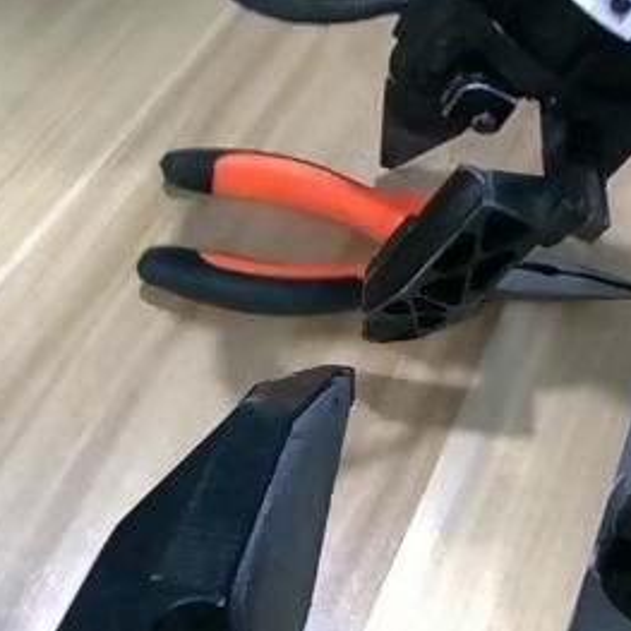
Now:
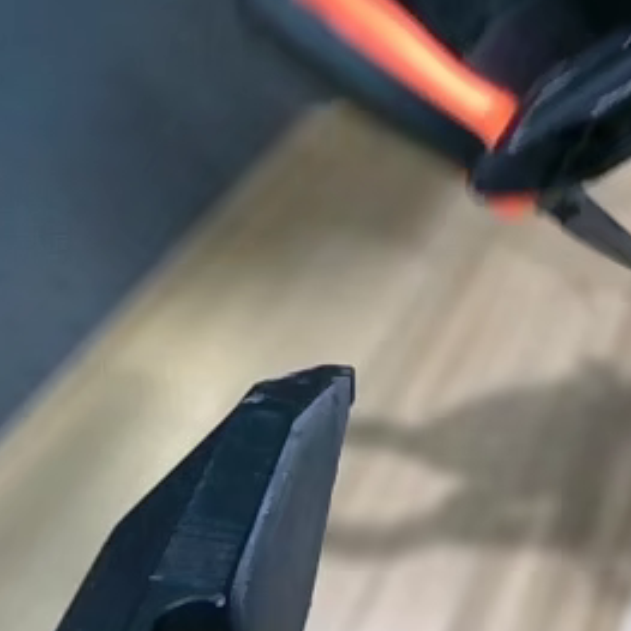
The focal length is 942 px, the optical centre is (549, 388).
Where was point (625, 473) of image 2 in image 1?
hidden
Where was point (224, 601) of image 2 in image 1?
on the gripper
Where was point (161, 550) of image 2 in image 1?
on the gripper
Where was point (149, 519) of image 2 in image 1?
on the gripper
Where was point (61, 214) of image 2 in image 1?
out of view
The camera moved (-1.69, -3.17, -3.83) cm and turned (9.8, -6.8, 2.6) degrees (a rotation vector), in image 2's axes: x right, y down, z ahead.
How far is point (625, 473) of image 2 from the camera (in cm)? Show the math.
Match in image 1: hidden, so can't triangulate
Estimated depth: about 37.5 cm
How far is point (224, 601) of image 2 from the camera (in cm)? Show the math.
Match in image 1: it moves with the camera, so can't triangulate
Estimated depth: about 7.9 cm
